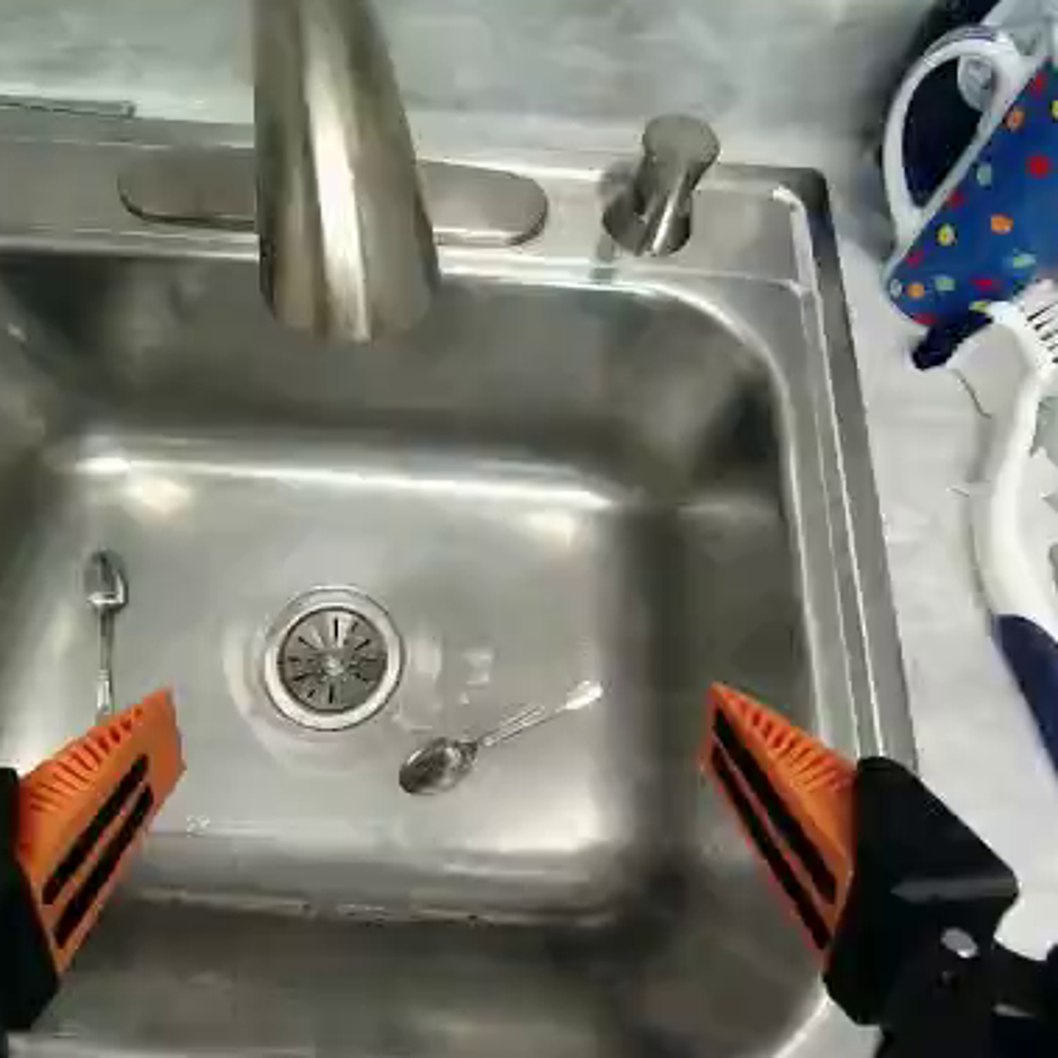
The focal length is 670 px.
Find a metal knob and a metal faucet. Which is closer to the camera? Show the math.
Metal knob: at (662, 182), depth ≈ 37.1 cm
Metal faucet: at (341, 166), depth ≈ 17.1 cm
Comparison: 17.1 < 37.1
Answer: metal faucet
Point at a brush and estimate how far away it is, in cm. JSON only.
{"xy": [1025, 576], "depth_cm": 33.1}
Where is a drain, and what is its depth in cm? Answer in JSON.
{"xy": [333, 660], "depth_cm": 54.2}
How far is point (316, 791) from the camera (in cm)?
50.5
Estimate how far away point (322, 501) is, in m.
0.562
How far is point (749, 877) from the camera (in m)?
0.346
